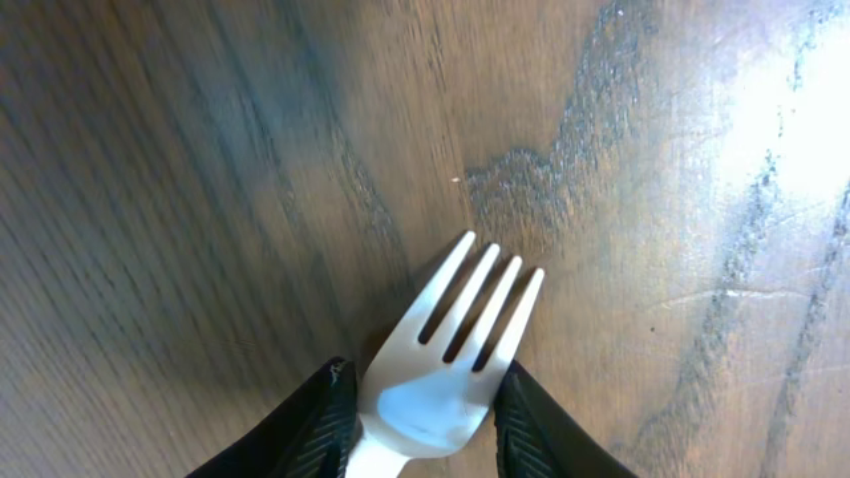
Q: The gripper tips — how far from the fork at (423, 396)? Measure in centimetres.
A: 0.5 centimeters
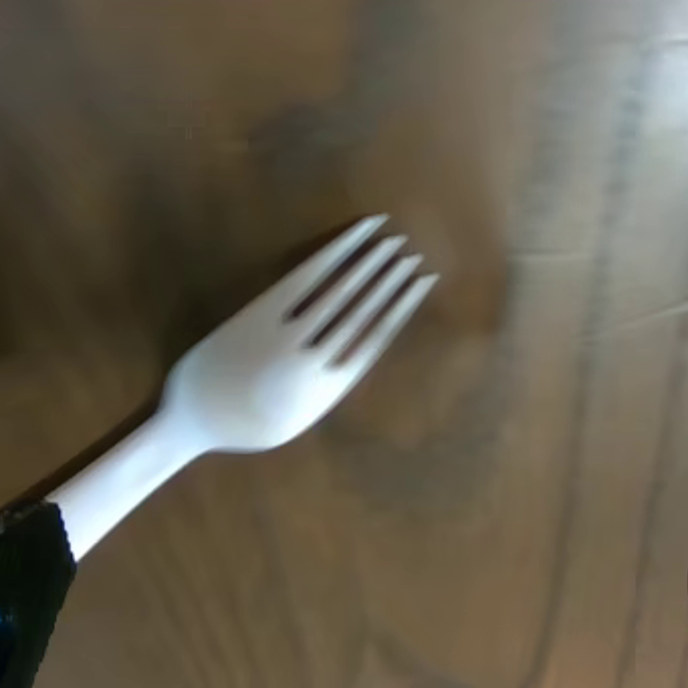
Q: The gripper tips — how far from the fork at (267, 374)?
1: 2.0 centimeters
2: 0.4 centimeters
3: 0.9 centimeters
4: 4.2 centimeters
A: 4
